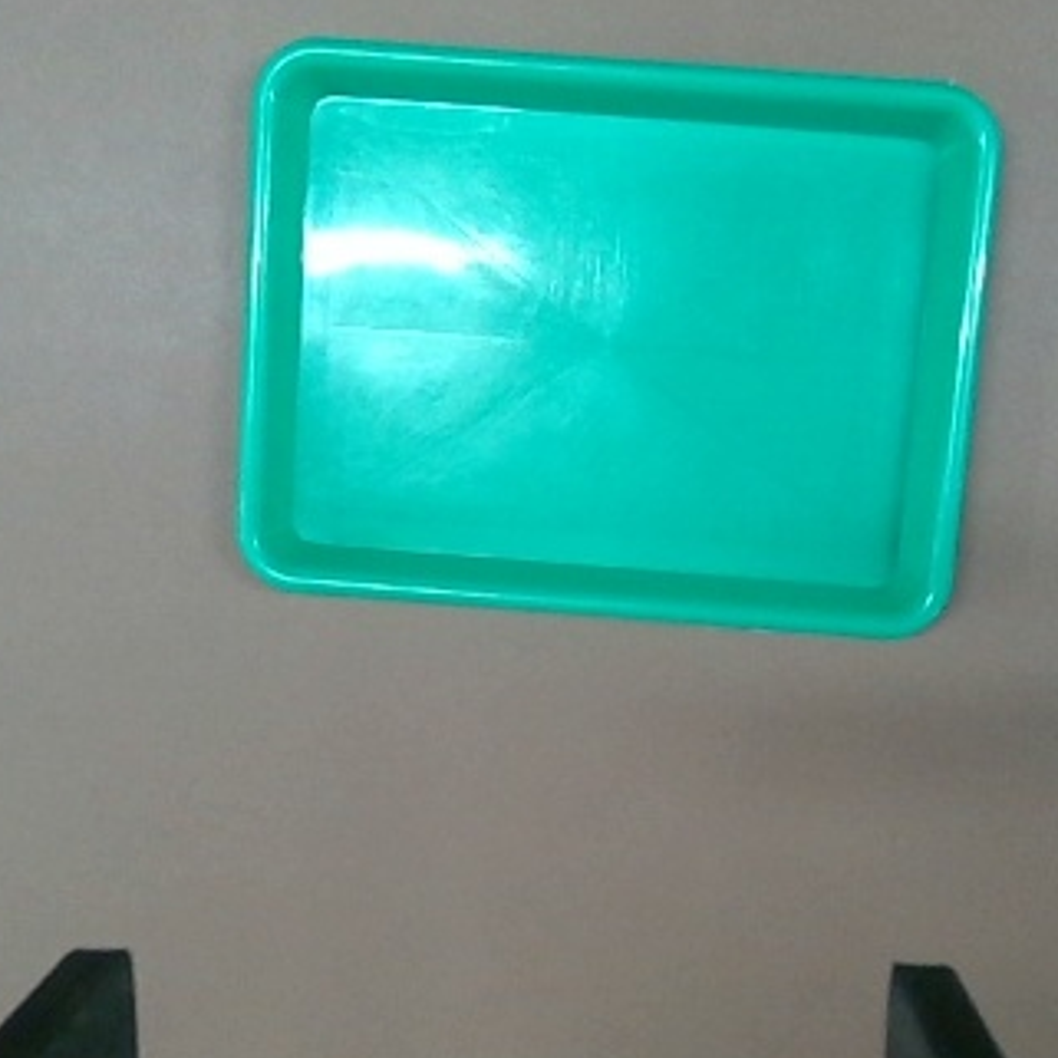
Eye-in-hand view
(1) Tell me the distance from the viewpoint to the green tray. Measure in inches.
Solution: 23.6 inches, roughly.
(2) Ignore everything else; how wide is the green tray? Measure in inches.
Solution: It measures about 13.3 inches.
